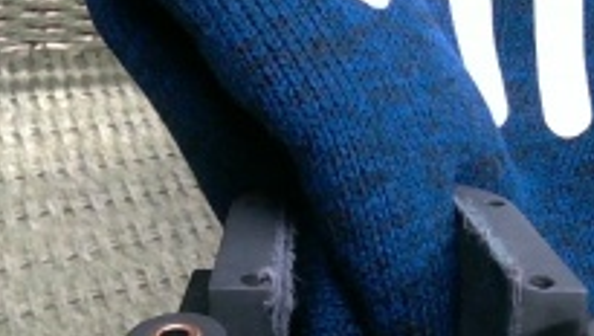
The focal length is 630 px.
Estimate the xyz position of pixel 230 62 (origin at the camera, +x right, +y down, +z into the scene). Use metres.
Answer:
(-0.009, -0.014, 0.086)

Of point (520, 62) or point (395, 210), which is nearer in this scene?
point (395, 210)

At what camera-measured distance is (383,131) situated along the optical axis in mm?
88

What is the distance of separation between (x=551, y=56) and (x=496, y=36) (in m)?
0.014

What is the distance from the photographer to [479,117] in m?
0.101

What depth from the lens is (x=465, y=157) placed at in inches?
3.82

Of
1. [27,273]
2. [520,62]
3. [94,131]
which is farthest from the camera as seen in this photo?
[94,131]

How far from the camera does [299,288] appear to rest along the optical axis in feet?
0.300

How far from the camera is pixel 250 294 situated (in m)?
0.073

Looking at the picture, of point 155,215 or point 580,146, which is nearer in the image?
point 580,146

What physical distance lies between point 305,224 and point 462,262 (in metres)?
0.024

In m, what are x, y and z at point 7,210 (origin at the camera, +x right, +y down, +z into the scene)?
(-0.137, 0.020, 0.301)

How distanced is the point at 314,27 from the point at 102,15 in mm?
37

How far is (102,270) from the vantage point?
29.5 centimetres

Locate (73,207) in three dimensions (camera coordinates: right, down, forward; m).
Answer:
(-0.110, 0.020, 0.313)

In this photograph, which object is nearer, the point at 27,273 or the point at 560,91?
the point at 560,91

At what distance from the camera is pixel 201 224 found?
0.330 metres

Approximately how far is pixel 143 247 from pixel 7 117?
105mm

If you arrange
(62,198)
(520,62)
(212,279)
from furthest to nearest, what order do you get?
1. (62,198)
2. (520,62)
3. (212,279)

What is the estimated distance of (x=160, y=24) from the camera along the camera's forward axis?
102 millimetres

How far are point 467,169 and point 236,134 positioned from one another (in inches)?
1.46

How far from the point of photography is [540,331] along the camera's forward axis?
0.071m

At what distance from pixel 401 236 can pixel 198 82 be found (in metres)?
0.041
